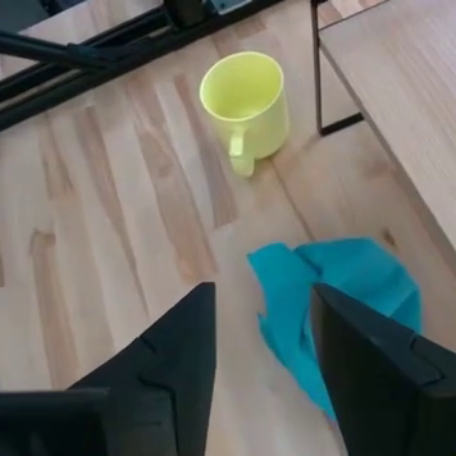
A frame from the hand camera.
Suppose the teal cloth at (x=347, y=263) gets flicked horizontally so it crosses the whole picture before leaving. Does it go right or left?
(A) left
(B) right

(A)

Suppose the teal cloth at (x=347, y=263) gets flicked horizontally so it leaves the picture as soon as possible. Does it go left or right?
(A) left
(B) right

(B)

